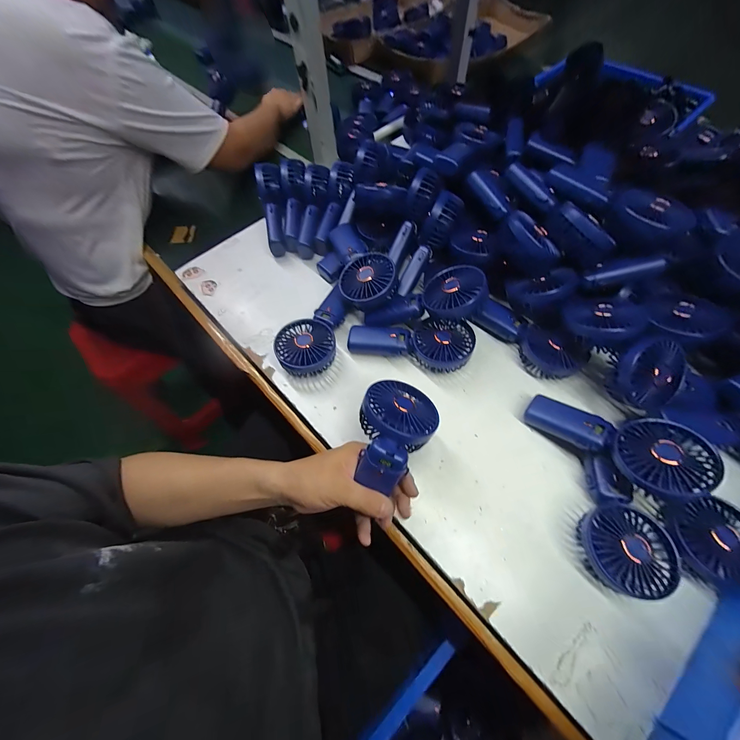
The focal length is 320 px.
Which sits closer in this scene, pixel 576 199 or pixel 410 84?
pixel 576 199

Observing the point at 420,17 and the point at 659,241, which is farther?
the point at 420,17

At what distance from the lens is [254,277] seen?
581mm

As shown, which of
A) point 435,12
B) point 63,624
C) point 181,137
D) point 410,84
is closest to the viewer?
point 63,624

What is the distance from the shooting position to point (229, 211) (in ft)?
2.683

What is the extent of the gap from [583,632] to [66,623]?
1.491ft

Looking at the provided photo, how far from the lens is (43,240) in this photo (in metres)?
0.586

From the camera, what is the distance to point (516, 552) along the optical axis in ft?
1.195

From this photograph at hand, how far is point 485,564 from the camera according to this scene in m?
0.361

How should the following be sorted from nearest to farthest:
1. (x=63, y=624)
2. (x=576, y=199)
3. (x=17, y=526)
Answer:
(x=63, y=624) < (x=17, y=526) < (x=576, y=199)

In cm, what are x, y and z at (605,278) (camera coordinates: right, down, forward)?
(31.2, -12.1, 41.9)

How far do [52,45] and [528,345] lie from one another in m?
0.832

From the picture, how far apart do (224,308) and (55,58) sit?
434 millimetres

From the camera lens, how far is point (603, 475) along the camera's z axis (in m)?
0.375

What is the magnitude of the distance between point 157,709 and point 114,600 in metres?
0.080

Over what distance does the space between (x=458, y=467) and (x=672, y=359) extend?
278mm

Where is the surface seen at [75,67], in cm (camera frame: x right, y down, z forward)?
(-45.2, -46.4, 48.4)

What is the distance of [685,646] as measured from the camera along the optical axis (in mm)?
323

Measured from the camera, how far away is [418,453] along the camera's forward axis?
0.416 meters

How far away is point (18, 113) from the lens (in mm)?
474

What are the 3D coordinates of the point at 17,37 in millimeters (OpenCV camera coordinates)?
(-520, -490, 466)

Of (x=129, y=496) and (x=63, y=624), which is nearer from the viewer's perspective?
(x=63, y=624)

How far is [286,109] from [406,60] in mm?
432
